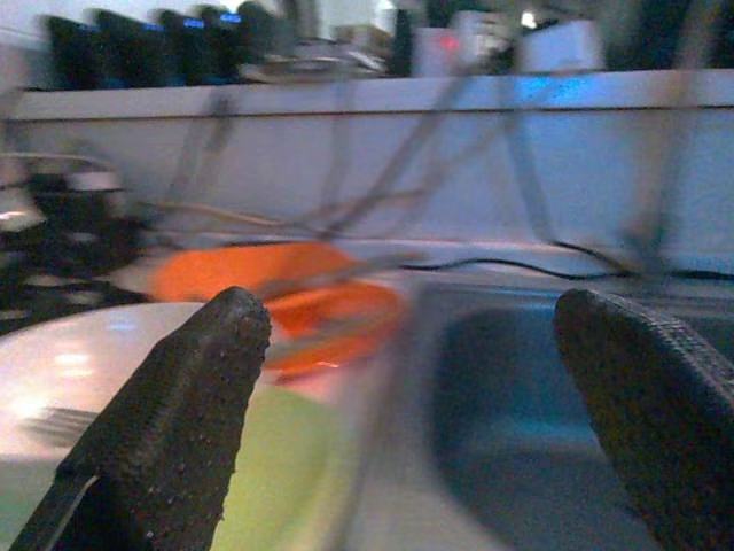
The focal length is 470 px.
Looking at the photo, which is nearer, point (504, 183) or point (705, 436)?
point (705, 436)

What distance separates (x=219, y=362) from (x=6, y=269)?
0.483 m

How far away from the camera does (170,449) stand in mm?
61

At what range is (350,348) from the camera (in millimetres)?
397

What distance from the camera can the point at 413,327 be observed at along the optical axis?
17.99 inches

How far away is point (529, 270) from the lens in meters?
0.582

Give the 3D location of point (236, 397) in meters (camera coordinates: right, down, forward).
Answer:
(-0.025, 0.022, 0.085)

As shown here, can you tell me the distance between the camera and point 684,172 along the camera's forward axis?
1.705 feet

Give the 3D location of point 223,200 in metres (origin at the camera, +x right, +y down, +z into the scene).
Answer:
(-0.206, -0.105, 0.645)

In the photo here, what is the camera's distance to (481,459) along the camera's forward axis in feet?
1.672

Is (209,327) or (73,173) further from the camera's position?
(73,173)

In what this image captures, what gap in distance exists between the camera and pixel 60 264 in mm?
573

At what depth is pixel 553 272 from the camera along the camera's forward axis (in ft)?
1.883

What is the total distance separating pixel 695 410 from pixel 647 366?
0.011m

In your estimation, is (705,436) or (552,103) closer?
(705,436)

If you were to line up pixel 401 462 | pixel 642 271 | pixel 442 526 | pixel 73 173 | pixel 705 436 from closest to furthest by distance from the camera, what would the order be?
pixel 705 436, pixel 442 526, pixel 401 462, pixel 642 271, pixel 73 173

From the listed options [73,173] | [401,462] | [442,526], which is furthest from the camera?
[73,173]

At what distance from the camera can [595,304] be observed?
87 mm

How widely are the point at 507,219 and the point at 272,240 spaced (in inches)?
12.17

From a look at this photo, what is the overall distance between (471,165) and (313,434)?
0.398 m

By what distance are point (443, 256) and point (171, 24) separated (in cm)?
49.9

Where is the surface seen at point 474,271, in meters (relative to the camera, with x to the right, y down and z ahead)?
(0.130, -0.006, 0.592)
